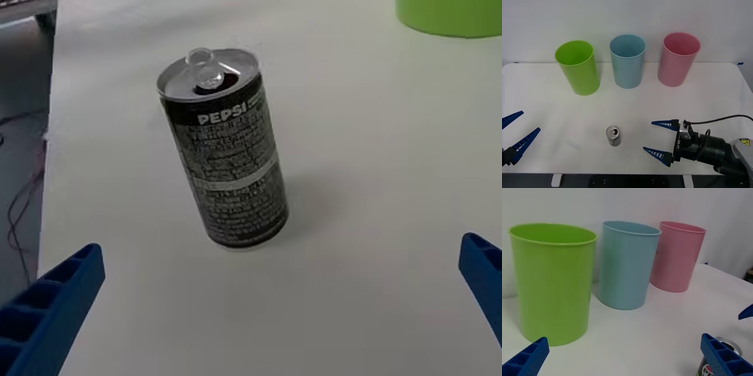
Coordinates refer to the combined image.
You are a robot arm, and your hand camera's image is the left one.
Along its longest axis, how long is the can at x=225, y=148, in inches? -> 4
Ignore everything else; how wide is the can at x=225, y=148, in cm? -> 5
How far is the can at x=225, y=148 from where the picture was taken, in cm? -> 23
